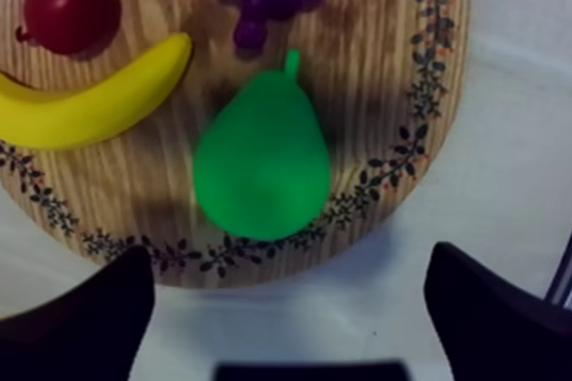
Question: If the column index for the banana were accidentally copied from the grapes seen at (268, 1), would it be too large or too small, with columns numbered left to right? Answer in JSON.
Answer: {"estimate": "too large"}

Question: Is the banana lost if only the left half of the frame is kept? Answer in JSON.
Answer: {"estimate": "no"}

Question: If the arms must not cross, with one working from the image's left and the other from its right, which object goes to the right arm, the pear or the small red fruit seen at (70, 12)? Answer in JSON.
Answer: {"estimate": "the pear"}

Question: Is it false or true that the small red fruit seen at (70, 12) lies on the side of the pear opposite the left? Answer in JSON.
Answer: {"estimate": "false"}

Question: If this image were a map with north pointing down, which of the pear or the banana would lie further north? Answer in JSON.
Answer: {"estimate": "the pear"}

